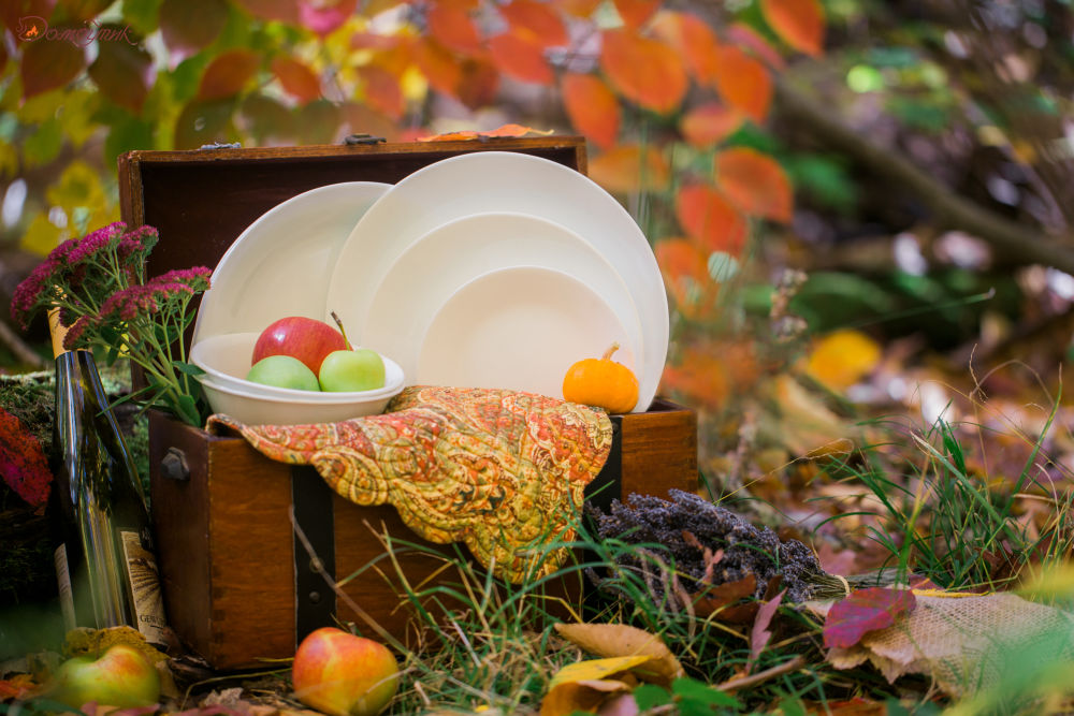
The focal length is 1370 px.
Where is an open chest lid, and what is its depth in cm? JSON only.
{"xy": [271, 178], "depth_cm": 127.1}
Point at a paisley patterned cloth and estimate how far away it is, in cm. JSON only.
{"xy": [459, 467], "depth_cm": 105.4}
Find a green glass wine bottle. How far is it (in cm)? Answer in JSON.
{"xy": [100, 509], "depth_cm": 111.4}
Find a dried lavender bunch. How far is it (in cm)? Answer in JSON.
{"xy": [712, 532], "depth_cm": 105.8}
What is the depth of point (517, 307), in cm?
127.5
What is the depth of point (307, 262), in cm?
124.5
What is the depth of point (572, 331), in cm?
127.3
